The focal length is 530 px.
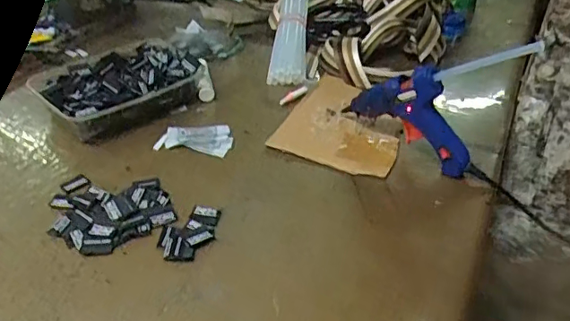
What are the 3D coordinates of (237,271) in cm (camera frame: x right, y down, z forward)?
(-3.8, 8.8, 42.0)

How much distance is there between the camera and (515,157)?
0.64 m

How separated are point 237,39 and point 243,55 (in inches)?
1.08

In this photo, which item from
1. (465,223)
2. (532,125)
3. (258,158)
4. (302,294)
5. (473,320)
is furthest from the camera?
(473,320)

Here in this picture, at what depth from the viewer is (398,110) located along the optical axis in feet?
1.71

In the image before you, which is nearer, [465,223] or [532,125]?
[465,223]

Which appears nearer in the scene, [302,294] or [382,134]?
[302,294]

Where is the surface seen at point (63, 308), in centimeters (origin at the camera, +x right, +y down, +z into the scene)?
(-16.1, 10.8, 38.3)

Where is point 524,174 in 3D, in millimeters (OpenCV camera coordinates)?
(283, 16, 621)

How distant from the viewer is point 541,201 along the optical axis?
23.26 inches

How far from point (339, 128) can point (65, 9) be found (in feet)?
1.39

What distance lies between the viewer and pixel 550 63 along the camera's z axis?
543 millimetres

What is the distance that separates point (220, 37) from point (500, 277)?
1.605ft

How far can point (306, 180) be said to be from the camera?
51.1cm

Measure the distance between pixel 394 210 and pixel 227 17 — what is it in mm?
416

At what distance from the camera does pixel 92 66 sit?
62.2cm

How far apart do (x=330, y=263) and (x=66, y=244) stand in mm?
218

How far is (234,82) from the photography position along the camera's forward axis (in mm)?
668

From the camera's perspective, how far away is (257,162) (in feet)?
1.75

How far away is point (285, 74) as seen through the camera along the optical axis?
25.61 inches

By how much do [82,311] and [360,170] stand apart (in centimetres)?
28.0

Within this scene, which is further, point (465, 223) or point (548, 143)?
point (548, 143)

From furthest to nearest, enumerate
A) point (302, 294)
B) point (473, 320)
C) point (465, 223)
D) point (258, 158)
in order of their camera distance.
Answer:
point (473, 320), point (258, 158), point (465, 223), point (302, 294)
